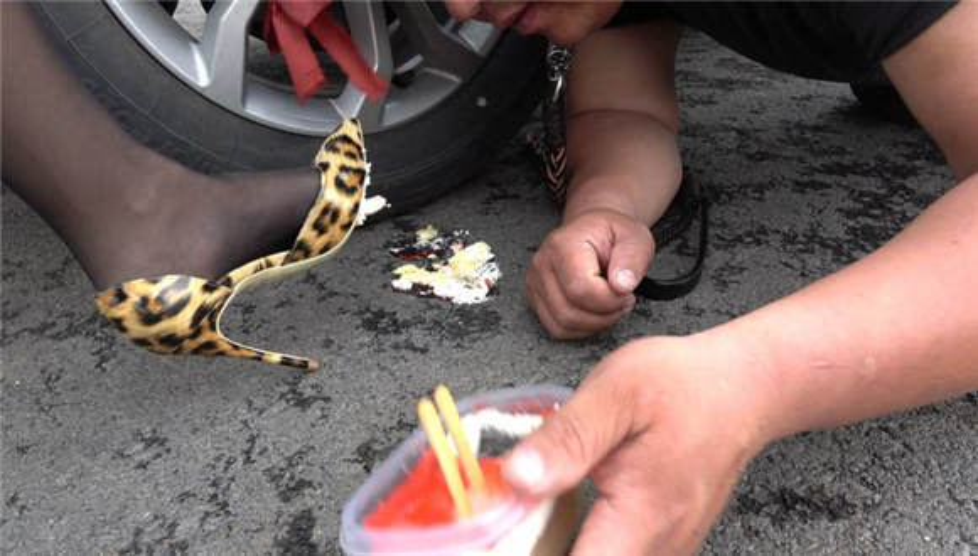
Question: Longest side of the leopard print high heel seen at (206, 299) — how long, in inches?
Answer: 8.7

Question: Please report the distance between the lens and the leopard print high heel seen at (206, 299). Use inches.
Answer: 28.6

